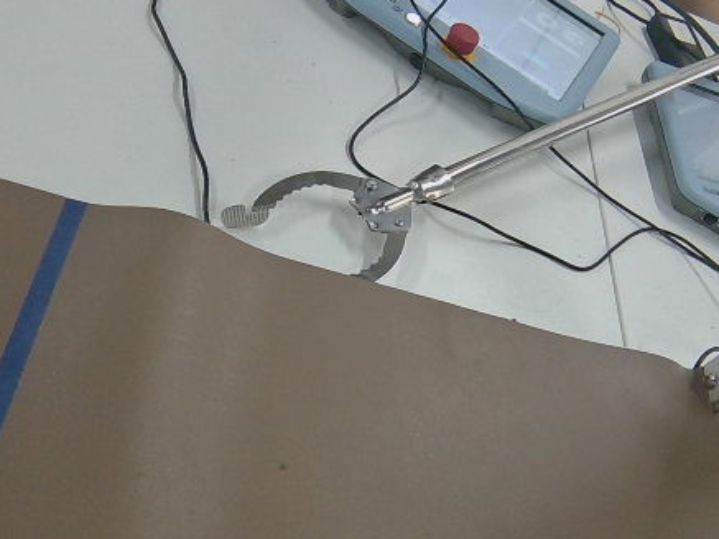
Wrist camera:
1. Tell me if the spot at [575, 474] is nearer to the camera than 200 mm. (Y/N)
N
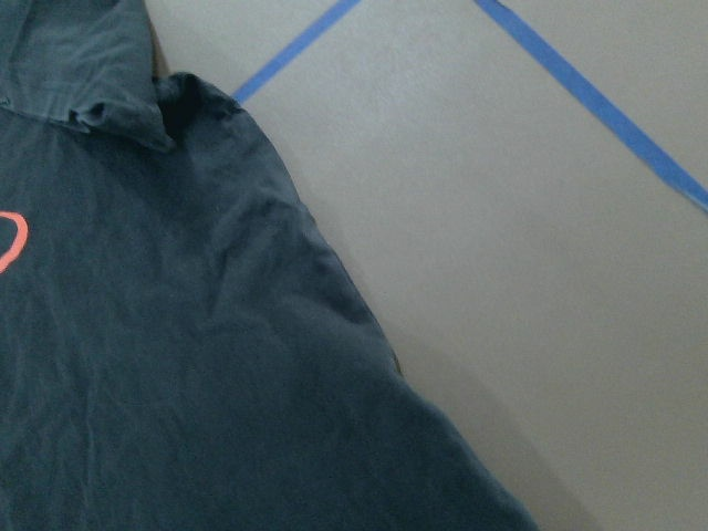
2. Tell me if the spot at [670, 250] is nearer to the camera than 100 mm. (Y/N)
N
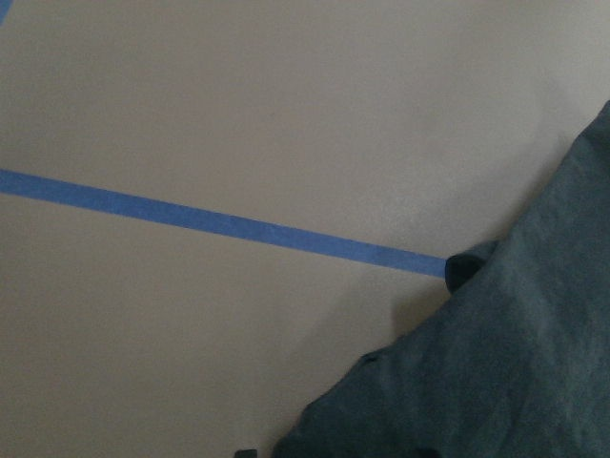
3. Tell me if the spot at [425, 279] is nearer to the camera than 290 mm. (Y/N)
Y
